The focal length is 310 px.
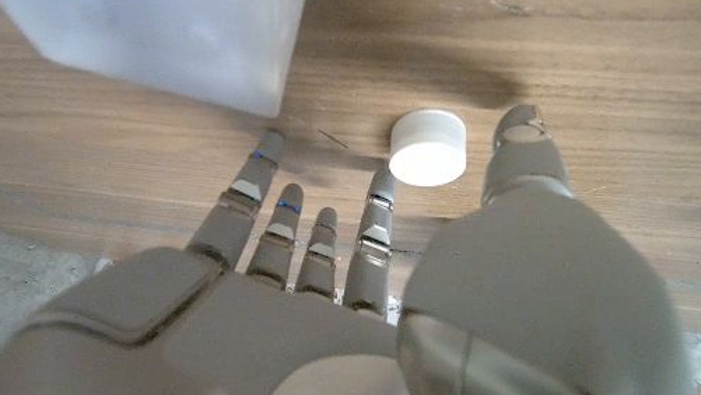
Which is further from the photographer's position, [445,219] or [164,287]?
[445,219]

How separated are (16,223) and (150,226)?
25.1cm

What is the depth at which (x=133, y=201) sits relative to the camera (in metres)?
0.30

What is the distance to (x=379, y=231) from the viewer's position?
0.443ft

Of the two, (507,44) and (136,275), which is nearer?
(136,275)

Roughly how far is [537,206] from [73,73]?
20.7cm

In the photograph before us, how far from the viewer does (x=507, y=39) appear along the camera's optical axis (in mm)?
116

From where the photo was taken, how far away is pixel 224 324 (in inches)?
2.35

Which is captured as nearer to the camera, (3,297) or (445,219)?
(445,219)

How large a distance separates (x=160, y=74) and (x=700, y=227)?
317mm

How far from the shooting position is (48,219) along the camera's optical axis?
39.6 cm

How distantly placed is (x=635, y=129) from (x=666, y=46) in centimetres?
4.5

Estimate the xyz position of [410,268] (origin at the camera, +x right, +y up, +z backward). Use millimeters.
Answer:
(72, -80, -372)

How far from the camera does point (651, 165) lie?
0.543 feet

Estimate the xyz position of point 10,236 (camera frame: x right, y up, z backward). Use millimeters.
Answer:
(-592, -63, -526)

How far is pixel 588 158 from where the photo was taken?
0.546 feet

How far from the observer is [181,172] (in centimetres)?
23.6

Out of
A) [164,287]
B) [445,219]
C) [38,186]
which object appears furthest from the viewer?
[38,186]

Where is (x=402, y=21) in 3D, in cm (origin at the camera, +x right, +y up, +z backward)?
(1.8, 5.6, -11.5)

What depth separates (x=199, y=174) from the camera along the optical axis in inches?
9.25

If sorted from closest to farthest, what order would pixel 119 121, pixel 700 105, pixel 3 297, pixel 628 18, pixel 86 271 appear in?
pixel 628 18, pixel 700 105, pixel 119 121, pixel 3 297, pixel 86 271

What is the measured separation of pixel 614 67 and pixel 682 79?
2.6 centimetres
